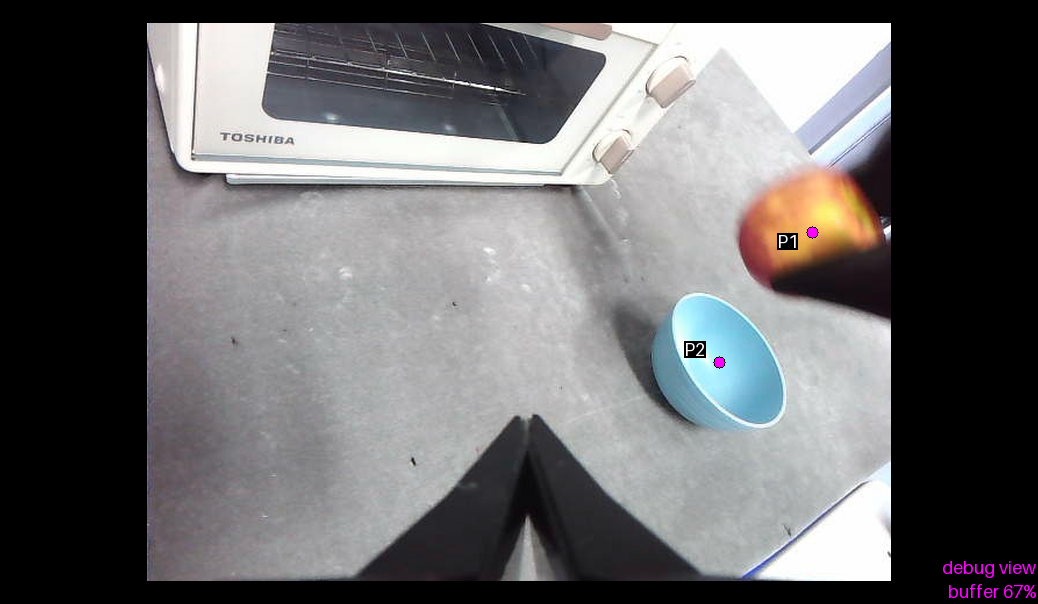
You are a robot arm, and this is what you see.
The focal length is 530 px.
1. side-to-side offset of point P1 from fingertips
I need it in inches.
4.3 inches to the right
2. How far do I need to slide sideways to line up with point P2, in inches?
6.9 inches to the right
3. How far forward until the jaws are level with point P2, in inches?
13.1 inches
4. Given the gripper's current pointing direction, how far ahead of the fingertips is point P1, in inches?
3.8 inches
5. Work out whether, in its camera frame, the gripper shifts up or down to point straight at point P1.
up
